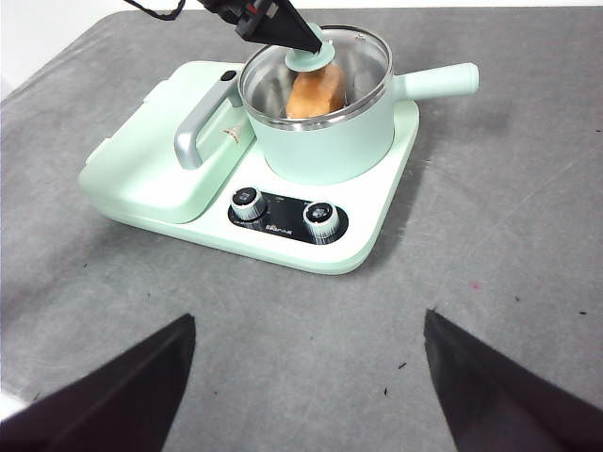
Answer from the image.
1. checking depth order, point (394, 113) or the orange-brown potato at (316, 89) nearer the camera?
Looking at point (394, 113) and the orange-brown potato at (316, 89), what sits nearer the lens is the orange-brown potato at (316, 89).
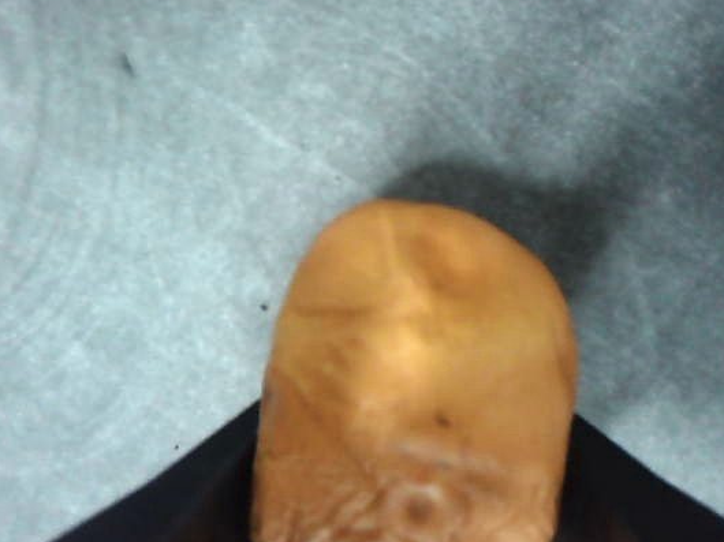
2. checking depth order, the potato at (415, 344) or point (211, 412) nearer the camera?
Looking at the potato at (415, 344) and point (211, 412), what sits nearer the lens is the potato at (415, 344).
